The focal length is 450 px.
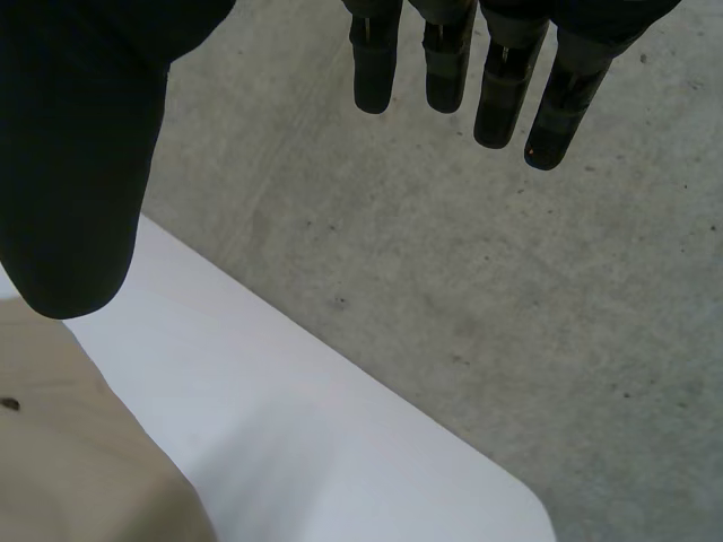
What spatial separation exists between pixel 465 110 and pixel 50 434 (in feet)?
1.98

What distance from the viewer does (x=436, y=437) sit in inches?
26.58

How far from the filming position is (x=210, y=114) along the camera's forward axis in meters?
0.71

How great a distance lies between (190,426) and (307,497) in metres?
0.14

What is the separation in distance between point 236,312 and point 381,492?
0.31 m

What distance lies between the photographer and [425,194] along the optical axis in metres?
0.67

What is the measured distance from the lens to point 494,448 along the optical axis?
0.70m

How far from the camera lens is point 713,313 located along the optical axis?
61.4 centimetres

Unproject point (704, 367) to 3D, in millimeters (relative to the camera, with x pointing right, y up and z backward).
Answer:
(493, -143, -626)

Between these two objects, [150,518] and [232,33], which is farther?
[232,33]

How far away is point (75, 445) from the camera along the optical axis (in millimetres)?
324

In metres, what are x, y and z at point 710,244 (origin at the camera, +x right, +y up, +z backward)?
(0.483, 0.031, -0.603)

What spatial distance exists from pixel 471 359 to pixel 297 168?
1.326 ft

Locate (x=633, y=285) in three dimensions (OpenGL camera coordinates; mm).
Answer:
(393, -25, -629)

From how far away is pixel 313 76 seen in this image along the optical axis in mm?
674

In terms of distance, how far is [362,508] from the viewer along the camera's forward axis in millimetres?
479

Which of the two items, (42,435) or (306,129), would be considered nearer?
(42,435)

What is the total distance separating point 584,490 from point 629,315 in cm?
28.5

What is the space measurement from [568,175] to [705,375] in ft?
1.13

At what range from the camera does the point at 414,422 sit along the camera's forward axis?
672mm

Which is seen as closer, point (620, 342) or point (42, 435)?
point (42, 435)
